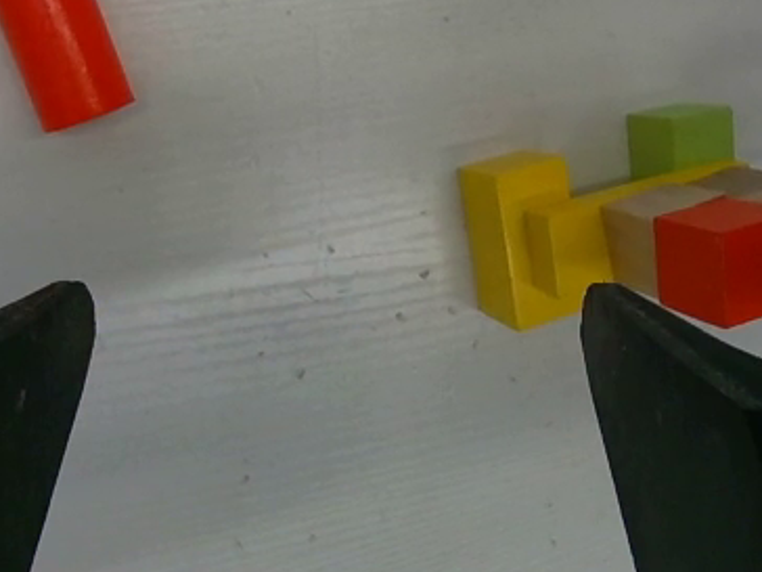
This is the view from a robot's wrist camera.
1. With the camera turned upside down around its lens axis, which side of the red block at (729, 252) would the yellow block at (539, 239) be on, left or right?
Right.
2. With pixel rows counted downward from the top edge, which has the smaller row number, the yellow block at (539, 239) or the green block at (675, 137)?
The green block.
3. In image pixels, stepping by dx = x of the red block at (729, 252) minus x of the yellow block at (539, 239) moves you which way, right or left?
Right.
4. Cropping in from just one edge, from which edge, bottom or top, would the green block at (675, 137) survive longer than the yellow block at (539, 239)?
Bottom.
